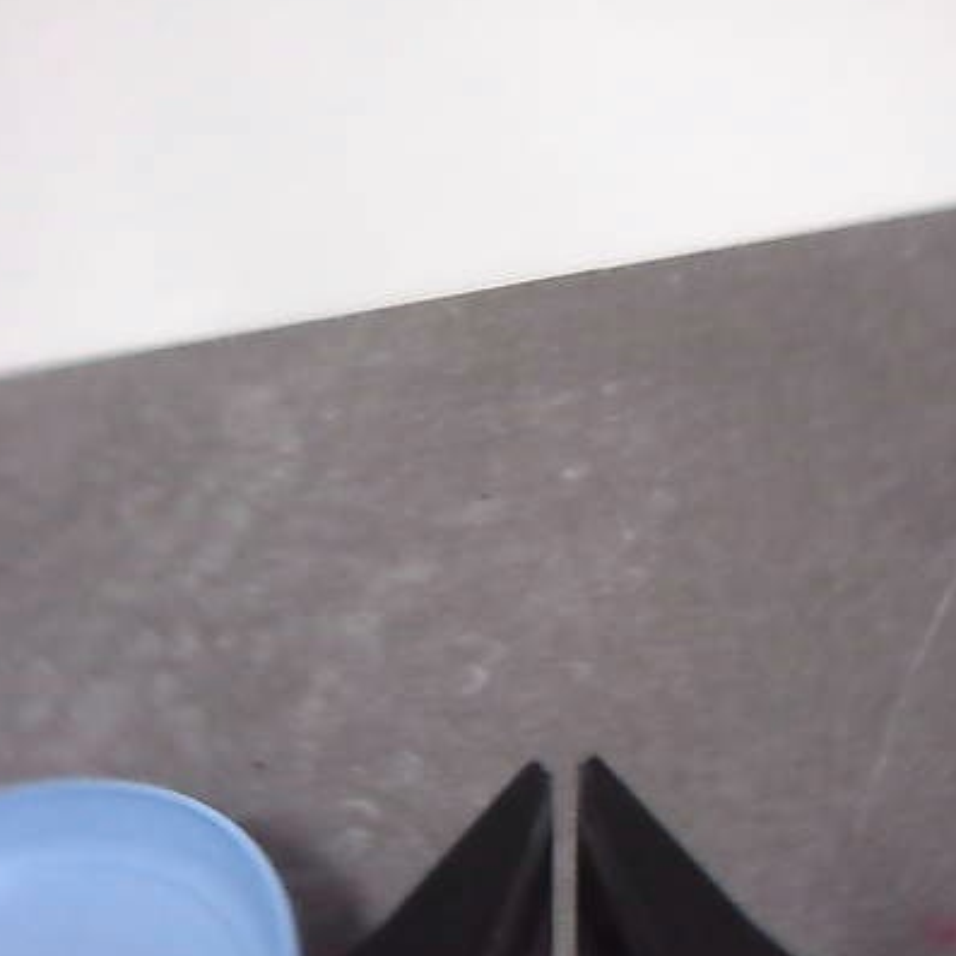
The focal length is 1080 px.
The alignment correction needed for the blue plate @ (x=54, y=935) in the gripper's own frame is 13.7 cm to the left and 13.5 cm down.
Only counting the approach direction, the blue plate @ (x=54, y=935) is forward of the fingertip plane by 13.2 cm.
